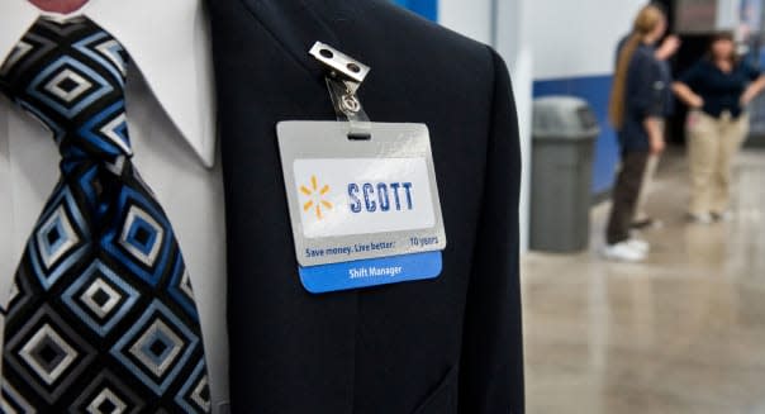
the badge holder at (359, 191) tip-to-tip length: 0.14 meters
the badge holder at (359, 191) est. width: 0.08 meters
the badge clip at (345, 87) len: 0.06 meters
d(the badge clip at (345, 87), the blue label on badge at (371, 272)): 0.11 meters
